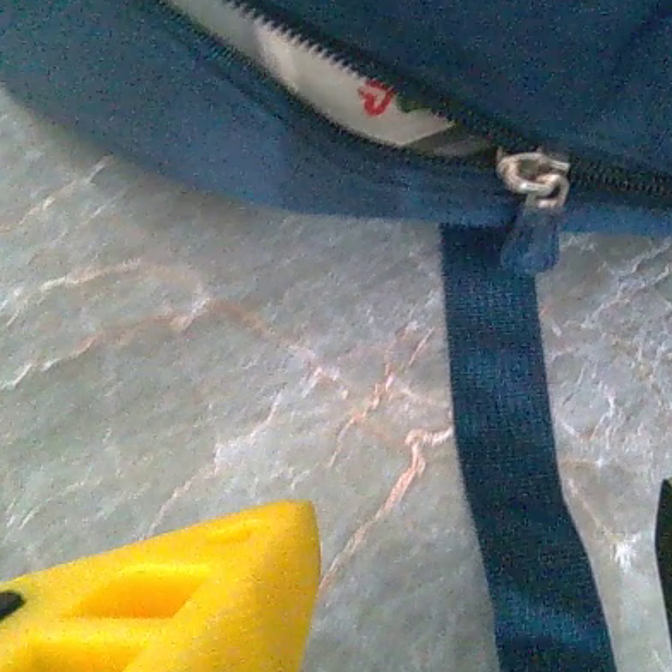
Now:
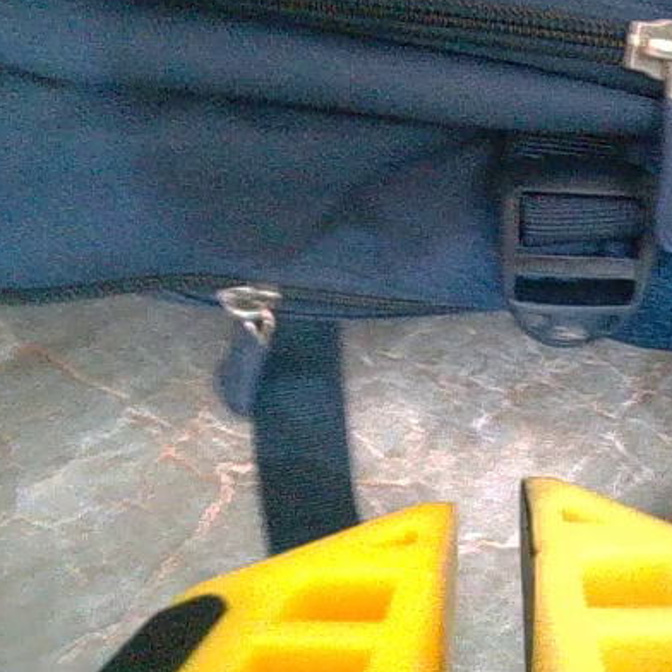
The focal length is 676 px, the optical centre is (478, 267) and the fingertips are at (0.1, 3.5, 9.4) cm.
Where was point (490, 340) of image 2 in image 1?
out of view
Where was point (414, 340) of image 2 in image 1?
[606, 312]
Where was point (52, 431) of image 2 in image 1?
[246, 388]
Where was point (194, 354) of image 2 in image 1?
[380, 317]
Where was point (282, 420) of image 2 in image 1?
[476, 391]
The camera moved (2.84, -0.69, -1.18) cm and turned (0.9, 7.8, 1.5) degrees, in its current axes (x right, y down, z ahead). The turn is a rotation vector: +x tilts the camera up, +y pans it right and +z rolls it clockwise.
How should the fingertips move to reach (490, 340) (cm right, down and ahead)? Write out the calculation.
Match in image 1: out of view, so can't triangulate
Depth ≈ 19.8 cm
Right of the camera = (x - centre x) · depth / focal length = (490 - 478) · 19.8 / 676 = 0.4 cm
Down from the camera = (y - centre y) · depth / focal length = (340 - 267) · 19.8 / 676 = 2.1 cm
Offset = (right, down, depth) - fingertips = (0.4, 2.1, 19.8) - (0.1, 3.5, 9.4) = (0.3, -1.4, 10.4) cm
Between the fingers? no
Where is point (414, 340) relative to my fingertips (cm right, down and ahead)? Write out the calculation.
Match in image 1: (606, 312)
Lens distortion: small
Corrected for the turn = (606, 312) rotated by (-0.9, -7.8, -1.5) degrees = (514, 320)
Shift in x = 514 - 414 = 100 px
Pixels from centre = 514 - 478 = 36 px
Depth = (focal length · move right - pixels from centre · move ahead) / shift = (676 · 2.84 - 36 · (-1.18)) / 100 = (1919.84 - (-42.48)) / 100 = 1962.32 / 100 = 19.6 cm
Right of the camera = (x - centre x) · depth / focal length = (414 - 478) · 19.6 / 676 = -1.9 cm
Down from the camera = (y - centre y) · depth / focal length = (340 - 267) · 19.6 / 676 = 2.1 cm
Offset = (right, down, depth) - fingertips = (-1.9, 2.1, 19.6) - (0.1, 3.5, 9.4) = (-2.0, -1.4, 10.2) cm
Between the fingers? no
